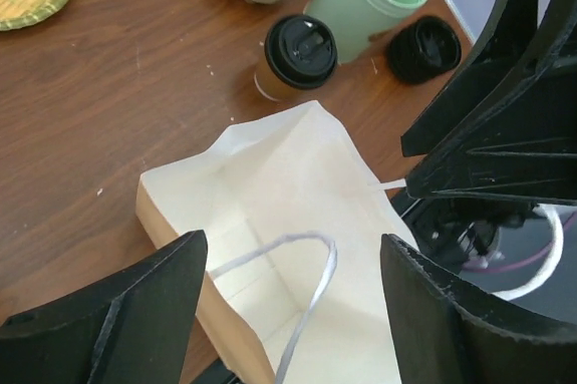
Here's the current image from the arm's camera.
Could you tell me how far to the left or right the pale-green cup is from the fingers? In centimeters, please. -> Roughly 6.6 cm right for the pale-green cup.
my fingertips and the lid near (299, 43): how far apart? In centimeters, please. -> About 33.5 cm straight-line.
Report the depth value at the pale-green cup. In centimeters, please. -> It's roughly 46.8 cm from the lens.
